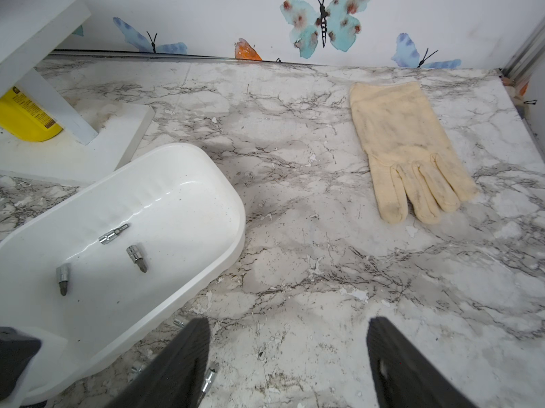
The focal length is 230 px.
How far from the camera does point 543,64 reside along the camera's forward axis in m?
0.383

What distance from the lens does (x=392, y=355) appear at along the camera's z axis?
0.078 metres

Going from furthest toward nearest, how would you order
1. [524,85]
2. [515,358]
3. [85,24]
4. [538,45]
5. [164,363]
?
[85,24] > [524,85] > [538,45] > [515,358] > [164,363]

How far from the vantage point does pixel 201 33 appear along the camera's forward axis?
460 millimetres

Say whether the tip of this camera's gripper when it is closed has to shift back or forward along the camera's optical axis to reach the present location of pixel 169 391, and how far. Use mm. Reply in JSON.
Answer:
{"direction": "back", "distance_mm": 25}

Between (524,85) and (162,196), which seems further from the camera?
(524,85)

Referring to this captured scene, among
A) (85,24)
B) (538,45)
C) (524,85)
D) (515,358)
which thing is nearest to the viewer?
(515,358)

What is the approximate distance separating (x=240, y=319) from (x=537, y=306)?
33.1 cm

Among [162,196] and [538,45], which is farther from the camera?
[538,45]

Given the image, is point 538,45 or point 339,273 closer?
point 339,273

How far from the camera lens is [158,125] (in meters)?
0.394

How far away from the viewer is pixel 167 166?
0.992ft

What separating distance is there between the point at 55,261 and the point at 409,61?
2.093 feet

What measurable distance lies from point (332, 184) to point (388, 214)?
3.28 inches

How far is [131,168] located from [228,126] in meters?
0.164

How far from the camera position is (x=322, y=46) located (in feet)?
1.439

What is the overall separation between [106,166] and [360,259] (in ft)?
1.222

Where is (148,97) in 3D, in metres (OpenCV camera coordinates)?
(-0.225, -0.181, 0.426)

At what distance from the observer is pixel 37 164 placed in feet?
1.146

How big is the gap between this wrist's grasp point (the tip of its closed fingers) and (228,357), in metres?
0.185

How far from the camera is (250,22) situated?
0.429 meters

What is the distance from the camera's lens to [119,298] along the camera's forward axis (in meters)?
0.274

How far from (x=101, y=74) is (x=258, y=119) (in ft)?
1.097

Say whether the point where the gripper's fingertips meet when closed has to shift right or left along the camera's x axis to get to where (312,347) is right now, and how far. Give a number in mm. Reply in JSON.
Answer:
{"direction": "right", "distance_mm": 38}

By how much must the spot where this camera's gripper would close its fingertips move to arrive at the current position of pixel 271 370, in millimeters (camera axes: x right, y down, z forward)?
(-5, 108, 140)

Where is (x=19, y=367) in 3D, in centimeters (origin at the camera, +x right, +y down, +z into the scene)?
(-14.4, 8.7, 13.8)

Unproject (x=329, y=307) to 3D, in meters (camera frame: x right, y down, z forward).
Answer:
(0.065, 0.109, 0.257)
